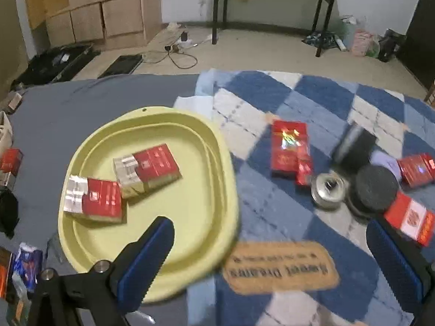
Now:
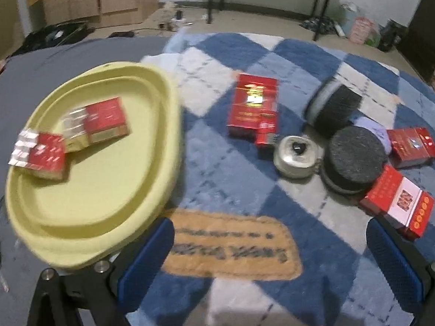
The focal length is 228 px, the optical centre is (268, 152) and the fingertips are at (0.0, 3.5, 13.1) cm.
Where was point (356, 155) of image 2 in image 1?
[376, 189]
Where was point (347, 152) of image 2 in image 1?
[369, 187]
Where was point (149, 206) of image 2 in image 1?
[223, 243]
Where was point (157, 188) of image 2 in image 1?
[227, 229]
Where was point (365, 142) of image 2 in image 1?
[383, 178]
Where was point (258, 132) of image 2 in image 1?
[298, 173]
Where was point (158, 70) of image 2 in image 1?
[200, 117]
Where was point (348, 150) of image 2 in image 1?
[369, 186]
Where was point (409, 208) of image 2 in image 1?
[416, 224]
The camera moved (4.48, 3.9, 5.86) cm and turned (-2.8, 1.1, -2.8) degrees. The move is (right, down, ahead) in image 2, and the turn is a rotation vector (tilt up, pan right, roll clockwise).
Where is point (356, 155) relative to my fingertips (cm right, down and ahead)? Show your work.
In image 1: (376, 189)
Lens distortion: too large to triangulate
Depth ~ 22.5 cm
Right of the camera ~ 9.1 cm
Down from the camera ~ 0.3 cm
From the fingertips = (right, down, depth) - fingertips = (9.1, 0.3, 22.5) - (0.0, 3.5, 13.1) = (9.1, -3.2, 9.4) cm
Between the fingers? no
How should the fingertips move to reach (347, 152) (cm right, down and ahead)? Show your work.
In image 1: (369, 187)
Lens distortion: too large to triangulate
Depth ~ 22.6 cm
Right of the camera ~ 8.1 cm
Down from the camera ~ 0.1 cm
From the fingertips = (right, down, depth) - fingertips = (8.1, 0.1, 22.6) - (0.0, 3.5, 13.1) = (8.1, -3.4, 9.5) cm
Between the fingers? no
